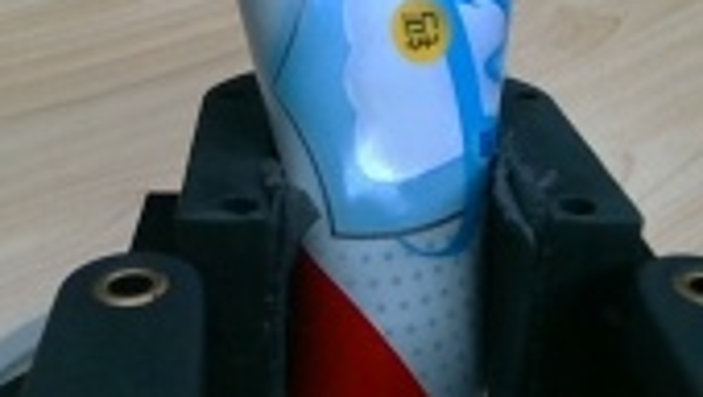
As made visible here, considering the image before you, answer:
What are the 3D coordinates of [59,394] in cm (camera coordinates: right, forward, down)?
(-1.9, 6.0, 1.3)

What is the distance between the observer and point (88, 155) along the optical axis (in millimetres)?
333

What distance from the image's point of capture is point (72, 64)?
1.157 ft

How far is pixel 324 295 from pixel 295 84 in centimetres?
2.0

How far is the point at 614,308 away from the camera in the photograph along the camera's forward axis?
0.264ft

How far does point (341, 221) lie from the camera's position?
0.087 meters

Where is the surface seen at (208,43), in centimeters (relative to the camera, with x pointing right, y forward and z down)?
(-6.0, 36.9, -6.5)

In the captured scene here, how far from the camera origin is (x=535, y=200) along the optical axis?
0.082 meters

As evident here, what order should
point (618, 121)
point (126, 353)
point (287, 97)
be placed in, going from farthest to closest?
point (618, 121), point (287, 97), point (126, 353)

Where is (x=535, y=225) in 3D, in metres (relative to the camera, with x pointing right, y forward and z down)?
(0.016, 0.080, 0.002)

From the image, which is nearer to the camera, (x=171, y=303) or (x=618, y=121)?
(x=171, y=303)

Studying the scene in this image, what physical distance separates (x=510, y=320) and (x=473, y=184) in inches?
0.52

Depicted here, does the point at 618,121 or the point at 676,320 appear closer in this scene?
the point at 676,320

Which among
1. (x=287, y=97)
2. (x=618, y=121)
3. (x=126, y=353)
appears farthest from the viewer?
(x=618, y=121)

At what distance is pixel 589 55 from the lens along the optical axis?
400 millimetres

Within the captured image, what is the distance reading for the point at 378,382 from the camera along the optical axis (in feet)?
0.287

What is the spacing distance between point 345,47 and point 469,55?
1.3 centimetres

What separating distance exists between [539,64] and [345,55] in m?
0.324

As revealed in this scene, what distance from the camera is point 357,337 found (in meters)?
0.088

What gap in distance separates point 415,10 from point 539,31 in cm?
33.2

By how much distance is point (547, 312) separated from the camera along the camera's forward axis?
0.081 meters

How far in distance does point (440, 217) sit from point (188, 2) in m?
0.314

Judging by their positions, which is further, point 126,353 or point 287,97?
point 287,97
